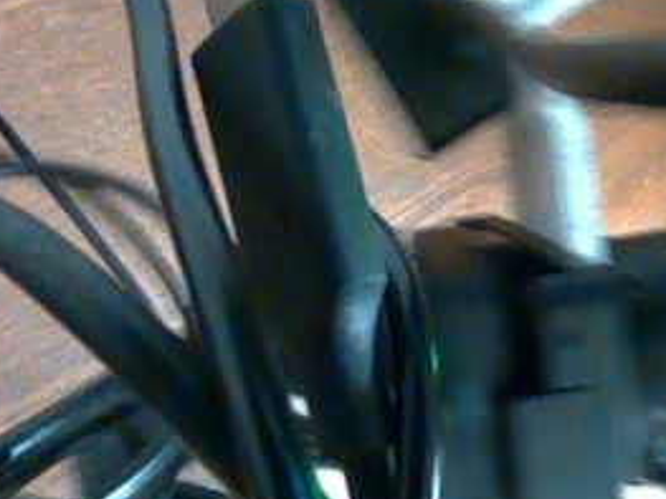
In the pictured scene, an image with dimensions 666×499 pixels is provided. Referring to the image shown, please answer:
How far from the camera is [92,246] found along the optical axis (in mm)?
373

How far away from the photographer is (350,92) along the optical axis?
462 mm

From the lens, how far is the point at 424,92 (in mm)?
162

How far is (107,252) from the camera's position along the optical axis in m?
0.376

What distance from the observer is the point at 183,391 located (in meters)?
0.074

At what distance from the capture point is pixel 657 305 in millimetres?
162

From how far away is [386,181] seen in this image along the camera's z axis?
472mm

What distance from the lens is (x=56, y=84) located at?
371 millimetres

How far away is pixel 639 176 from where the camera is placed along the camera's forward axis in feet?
2.052
